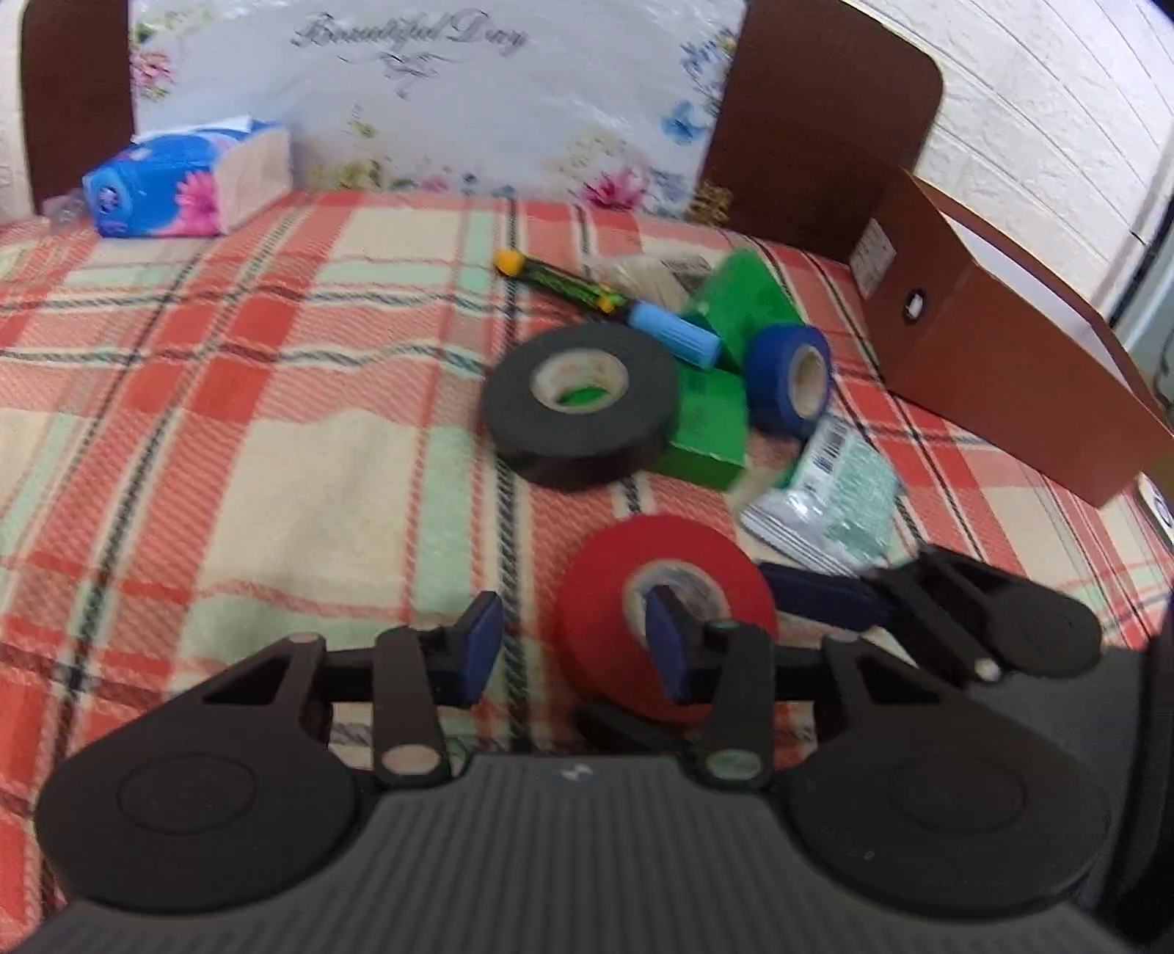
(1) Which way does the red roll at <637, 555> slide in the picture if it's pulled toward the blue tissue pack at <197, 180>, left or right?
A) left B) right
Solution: A
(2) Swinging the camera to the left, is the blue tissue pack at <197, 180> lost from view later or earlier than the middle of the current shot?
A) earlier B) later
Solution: B
